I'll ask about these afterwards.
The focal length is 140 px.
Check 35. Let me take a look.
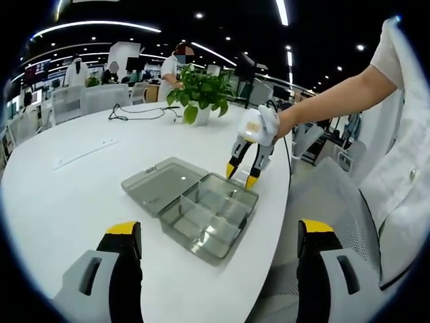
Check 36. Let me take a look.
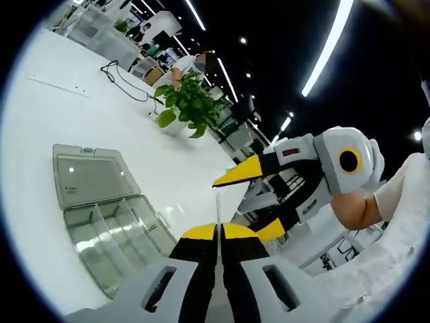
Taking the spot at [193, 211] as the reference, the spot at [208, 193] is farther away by 172 millimeters.
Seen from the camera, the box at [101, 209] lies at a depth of 146 millimeters.
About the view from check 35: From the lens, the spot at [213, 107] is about 773 millimeters away.
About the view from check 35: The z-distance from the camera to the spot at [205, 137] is 602 millimeters.
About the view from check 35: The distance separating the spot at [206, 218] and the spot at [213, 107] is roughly 671 millimeters.
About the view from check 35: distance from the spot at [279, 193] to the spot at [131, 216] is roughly 364 millimeters
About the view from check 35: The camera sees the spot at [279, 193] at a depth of 365 millimeters.
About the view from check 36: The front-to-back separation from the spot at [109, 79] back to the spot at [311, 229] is 1372 millimeters.
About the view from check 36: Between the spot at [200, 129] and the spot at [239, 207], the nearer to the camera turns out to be the spot at [200, 129].
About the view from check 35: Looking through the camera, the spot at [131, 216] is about 209 millimeters away.
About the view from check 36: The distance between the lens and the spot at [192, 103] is 565 millimeters.
